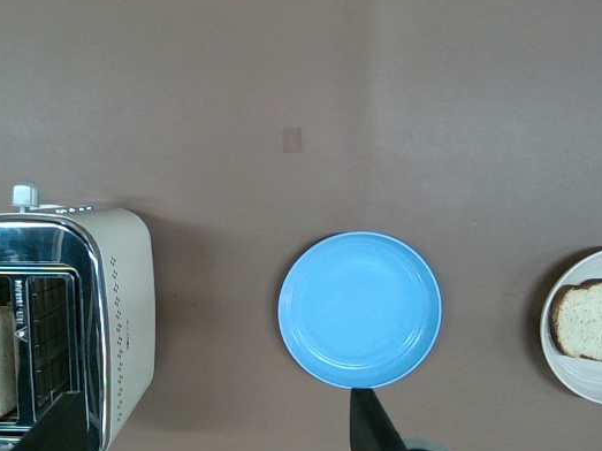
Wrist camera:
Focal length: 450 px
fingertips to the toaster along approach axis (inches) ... 9.1
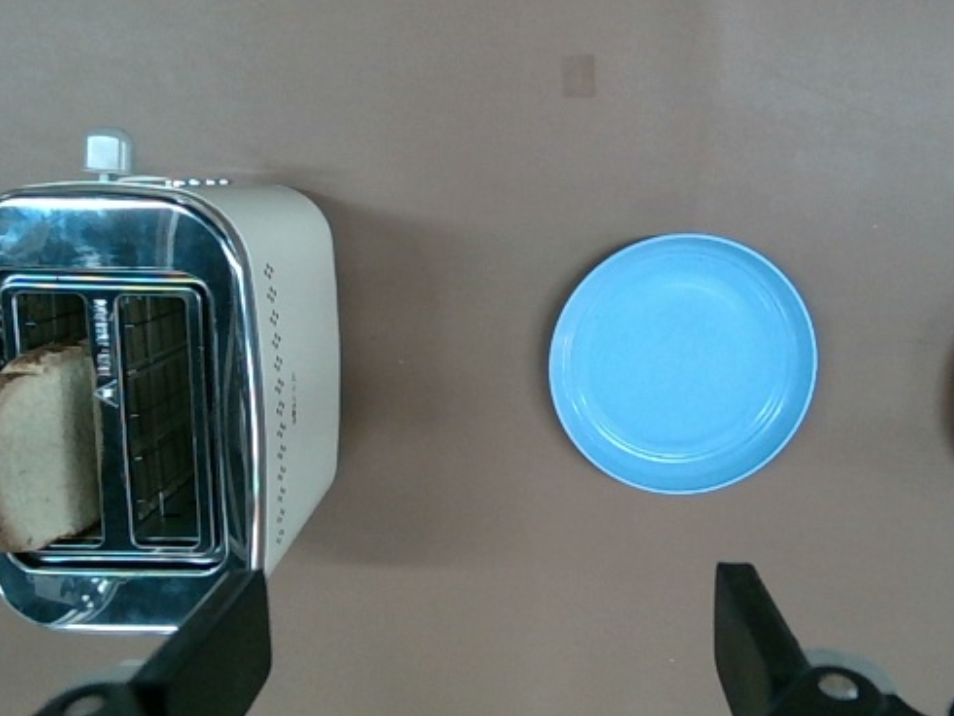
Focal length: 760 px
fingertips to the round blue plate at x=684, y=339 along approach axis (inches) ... 16.0
